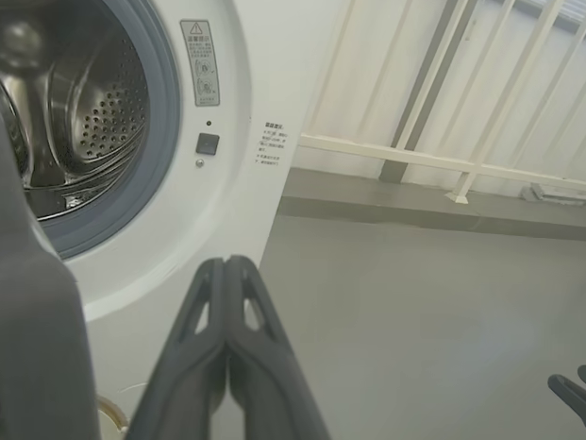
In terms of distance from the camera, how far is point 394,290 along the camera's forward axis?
1.254 meters

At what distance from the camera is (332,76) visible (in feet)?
4.850

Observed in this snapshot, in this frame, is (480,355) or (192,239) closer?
(192,239)

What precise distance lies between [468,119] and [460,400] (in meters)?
1.085

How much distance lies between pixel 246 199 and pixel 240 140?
6.7 cm

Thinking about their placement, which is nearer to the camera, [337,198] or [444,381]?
[444,381]

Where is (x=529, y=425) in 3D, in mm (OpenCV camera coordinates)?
(448, 393, 970)

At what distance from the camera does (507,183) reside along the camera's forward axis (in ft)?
6.414

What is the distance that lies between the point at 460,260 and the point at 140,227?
4.166ft

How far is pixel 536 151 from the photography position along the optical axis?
189.9 centimetres

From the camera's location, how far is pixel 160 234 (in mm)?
490

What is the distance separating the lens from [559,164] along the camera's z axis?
1980 mm

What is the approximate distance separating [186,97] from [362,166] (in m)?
1.405

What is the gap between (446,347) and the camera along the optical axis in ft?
3.614

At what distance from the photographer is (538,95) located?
1.739 metres

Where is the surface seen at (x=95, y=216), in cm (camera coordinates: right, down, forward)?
(-20.1, -0.2, 45.3)

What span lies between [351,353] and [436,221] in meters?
0.873

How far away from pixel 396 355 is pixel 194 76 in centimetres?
79.5

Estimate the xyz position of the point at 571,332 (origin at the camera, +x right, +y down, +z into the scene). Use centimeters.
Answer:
(73.8, 30.1, 135.7)

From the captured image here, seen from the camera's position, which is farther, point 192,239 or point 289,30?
point 192,239

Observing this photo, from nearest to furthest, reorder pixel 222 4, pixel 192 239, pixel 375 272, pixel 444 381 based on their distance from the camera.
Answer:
pixel 222 4, pixel 192 239, pixel 444 381, pixel 375 272

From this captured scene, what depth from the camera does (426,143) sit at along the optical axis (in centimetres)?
173.0

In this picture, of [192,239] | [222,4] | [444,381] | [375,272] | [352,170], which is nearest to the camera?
[222,4]
